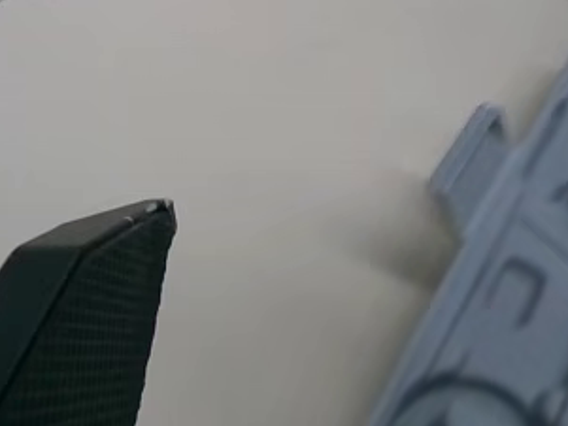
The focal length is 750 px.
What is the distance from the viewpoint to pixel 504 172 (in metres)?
0.24

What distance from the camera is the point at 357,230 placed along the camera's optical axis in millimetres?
247

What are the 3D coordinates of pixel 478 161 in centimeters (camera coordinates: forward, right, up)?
(24.4, 6.5, 1.7)

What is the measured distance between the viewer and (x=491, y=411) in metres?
0.20

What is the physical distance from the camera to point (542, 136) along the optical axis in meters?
0.26

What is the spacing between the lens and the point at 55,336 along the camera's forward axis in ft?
0.23

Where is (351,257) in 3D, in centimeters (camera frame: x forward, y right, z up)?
(24.1, 2.2, -1.4)

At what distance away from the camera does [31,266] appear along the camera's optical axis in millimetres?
75

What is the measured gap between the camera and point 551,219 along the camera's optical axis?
0.773 ft

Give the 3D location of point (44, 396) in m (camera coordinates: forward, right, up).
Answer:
(0.067, -0.021, -0.016)

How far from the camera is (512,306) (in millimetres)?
217

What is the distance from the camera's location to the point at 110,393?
0.269ft
